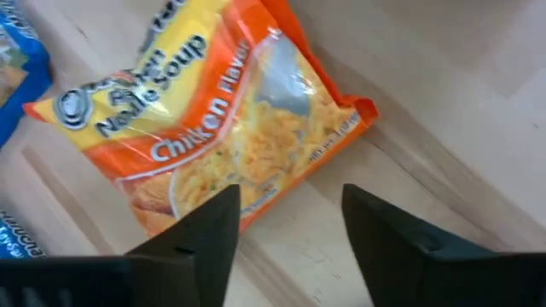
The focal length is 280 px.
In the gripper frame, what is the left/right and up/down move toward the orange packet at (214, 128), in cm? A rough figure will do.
left: 3; up: 2
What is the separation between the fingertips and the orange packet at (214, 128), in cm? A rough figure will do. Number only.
5
